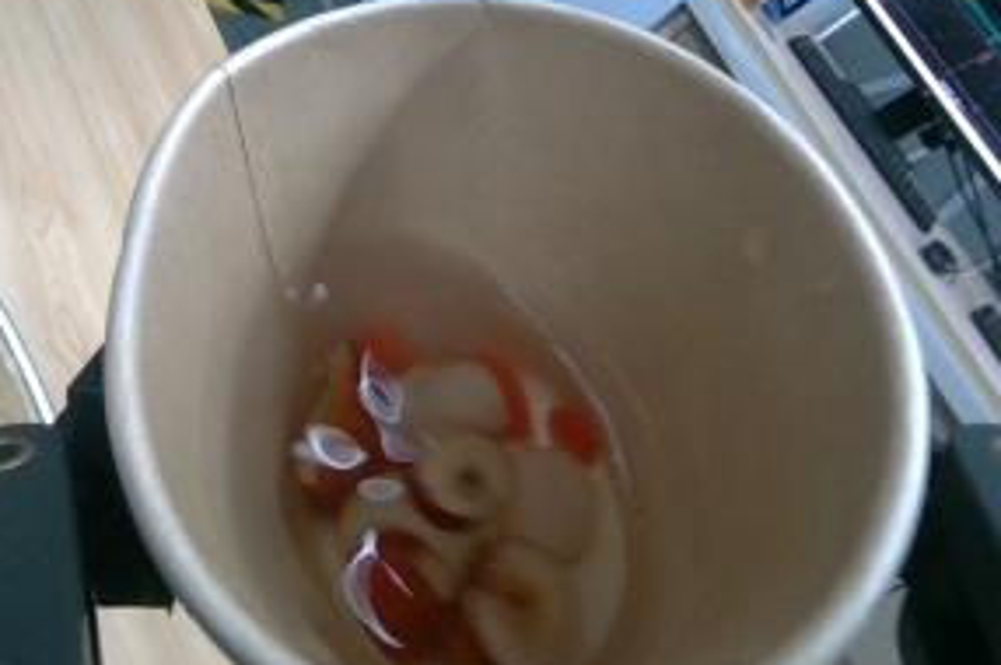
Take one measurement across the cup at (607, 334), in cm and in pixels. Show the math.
Real span ≈ 7.6 cm
Endpoints: (110, 334), (911, 334)
Apparent span = 911 − 110 = 801 px
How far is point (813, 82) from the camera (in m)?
1.42
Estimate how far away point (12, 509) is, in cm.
6.1
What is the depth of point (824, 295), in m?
0.08
